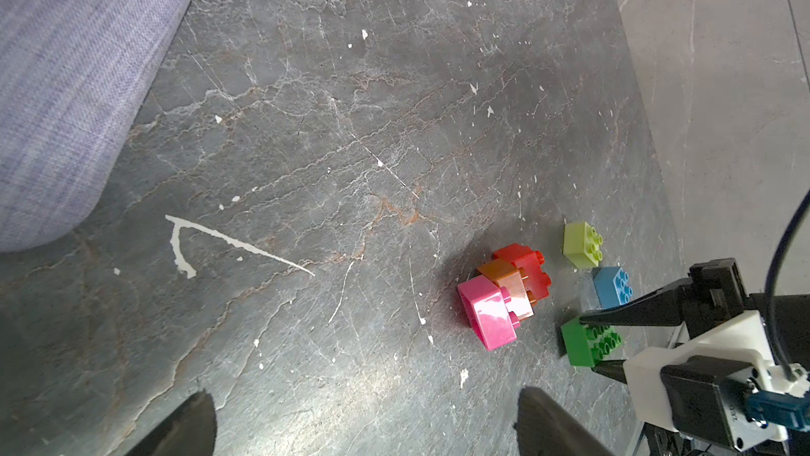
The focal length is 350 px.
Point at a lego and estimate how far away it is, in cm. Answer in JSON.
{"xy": [582, 240], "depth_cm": 32.9}
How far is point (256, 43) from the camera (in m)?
0.171
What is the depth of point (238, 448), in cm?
14.1
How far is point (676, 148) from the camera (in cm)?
63.0
